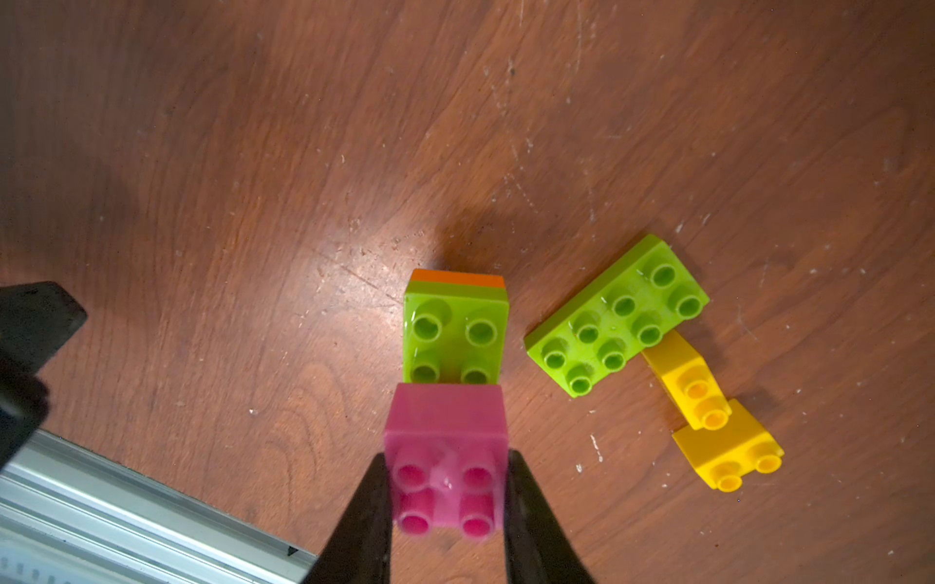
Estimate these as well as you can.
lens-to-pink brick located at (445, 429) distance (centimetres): 8
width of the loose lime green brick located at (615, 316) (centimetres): 3
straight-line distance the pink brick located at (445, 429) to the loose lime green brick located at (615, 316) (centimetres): 8
